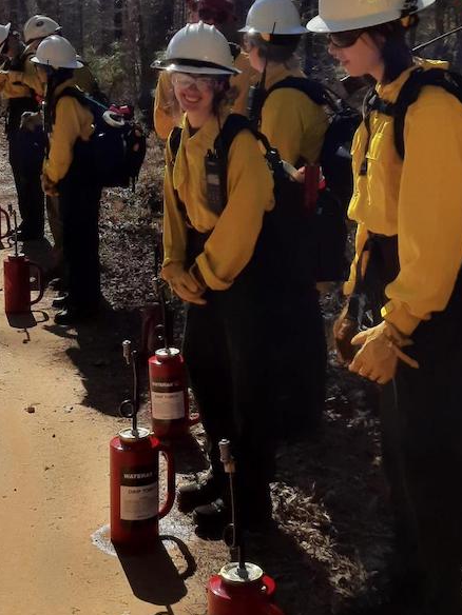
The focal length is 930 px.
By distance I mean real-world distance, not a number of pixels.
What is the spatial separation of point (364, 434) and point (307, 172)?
6.04 ft

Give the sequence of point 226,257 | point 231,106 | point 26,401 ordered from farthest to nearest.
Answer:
point 26,401, point 231,106, point 226,257

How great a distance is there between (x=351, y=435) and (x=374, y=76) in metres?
2.72

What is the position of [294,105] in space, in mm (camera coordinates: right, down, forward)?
(359, -1135, 5135)

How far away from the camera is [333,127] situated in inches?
195

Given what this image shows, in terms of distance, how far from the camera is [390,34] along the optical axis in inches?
128

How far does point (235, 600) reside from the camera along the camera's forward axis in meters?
3.10

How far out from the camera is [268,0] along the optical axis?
17.5 ft

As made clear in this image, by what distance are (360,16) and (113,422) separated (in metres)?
3.40

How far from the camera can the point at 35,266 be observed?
8160mm

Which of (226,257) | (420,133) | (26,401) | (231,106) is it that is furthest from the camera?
(26,401)

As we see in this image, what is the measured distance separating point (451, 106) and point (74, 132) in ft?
16.1

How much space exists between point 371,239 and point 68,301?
15.6 feet

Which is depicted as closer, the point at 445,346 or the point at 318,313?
the point at 445,346

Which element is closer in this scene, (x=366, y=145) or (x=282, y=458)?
(x=366, y=145)

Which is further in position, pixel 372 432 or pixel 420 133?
pixel 372 432

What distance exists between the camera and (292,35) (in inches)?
205

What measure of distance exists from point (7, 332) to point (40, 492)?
277 centimetres

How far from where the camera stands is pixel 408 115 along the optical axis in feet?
9.76

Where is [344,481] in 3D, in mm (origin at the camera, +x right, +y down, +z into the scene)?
(597, 902, 4990)

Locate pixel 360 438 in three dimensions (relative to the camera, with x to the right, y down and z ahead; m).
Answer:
(0.75, 0.74, 5.45)

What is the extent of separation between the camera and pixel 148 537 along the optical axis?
444cm

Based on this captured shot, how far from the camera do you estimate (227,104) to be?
4.37 metres
